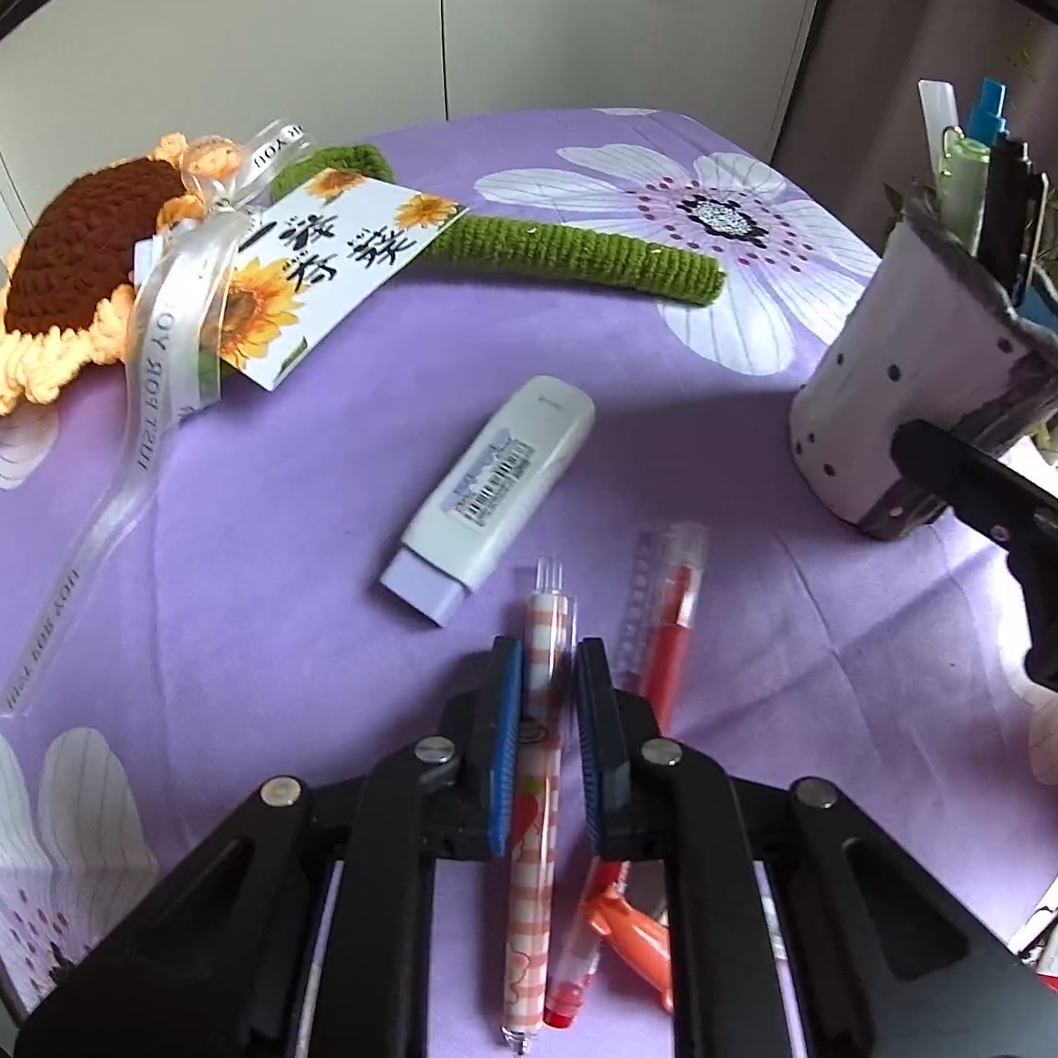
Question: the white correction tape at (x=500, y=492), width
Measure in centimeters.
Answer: 2.5 centimeters.

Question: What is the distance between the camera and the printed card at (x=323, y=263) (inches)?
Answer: 6.2 inches.

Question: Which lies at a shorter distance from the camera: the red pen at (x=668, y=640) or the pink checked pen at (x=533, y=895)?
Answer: The pink checked pen.

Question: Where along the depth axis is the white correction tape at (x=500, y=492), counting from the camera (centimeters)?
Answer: 13.0 centimeters.

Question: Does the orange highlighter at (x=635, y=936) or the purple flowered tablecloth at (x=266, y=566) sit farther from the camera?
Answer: The purple flowered tablecloth.

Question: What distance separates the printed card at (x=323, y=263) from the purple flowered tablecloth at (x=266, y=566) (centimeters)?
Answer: 11.4 centimeters.

